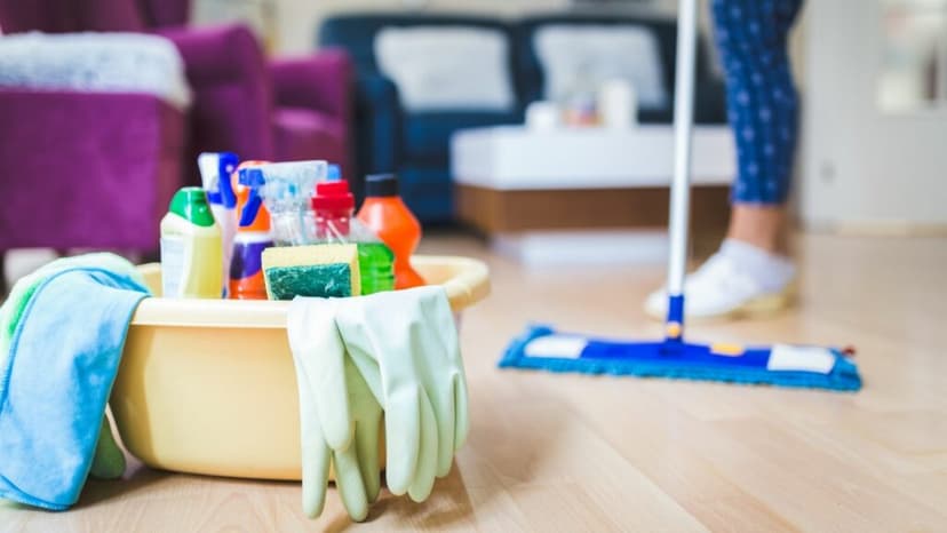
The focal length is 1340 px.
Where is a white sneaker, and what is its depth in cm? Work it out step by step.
Position in the image: (729, 289)
Endpoints: (645, 302), (793, 280)
Apparent size = √((793 - 645)² + (302 - 280)²) = 150 px
Real size ≈ 24.2 cm
Distance from the camera = focal length × real size / apparent size = 1340 × 24.2 / 150 = 216.2 cm
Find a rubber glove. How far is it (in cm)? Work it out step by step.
Position in the image: (333, 412)
Endpoints: (310, 300), (353, 519)
Apparent size = √((353 - 310)² + (519 - 300)²) = 223 px
Real size ≈ 20.6 cm
Distance from the camera = focal length × real size / apparent size = 1340 × 20.6 / 223 = 123.8 cm
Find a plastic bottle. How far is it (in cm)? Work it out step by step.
Position in the image: (221, 199)
Endpoints: (216, 152), (225, 296)
Apparent size = √((225 - 216)² + (296 - 152)²) = 144 px
Real size ≈ 15.7 cm
Distance from the camera = focal length × real size / apparent size = 1340 × 15.7 / 144 = 146.1 cm
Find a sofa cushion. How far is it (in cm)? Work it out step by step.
Position in the image: (447, 66)
Endpoints: (375, 53), (510, 79)
Apparent size = √((510 - 375)² + (79 - 53)²) = 137 px
Real size ≈ 45.1 cm
Distance from the camera = focal length × real size / apparent size = 1340 × 45.1 / 137 = 441.1 cm
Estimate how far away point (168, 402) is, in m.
1.325
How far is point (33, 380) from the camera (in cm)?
128.4
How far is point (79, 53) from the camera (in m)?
2.173
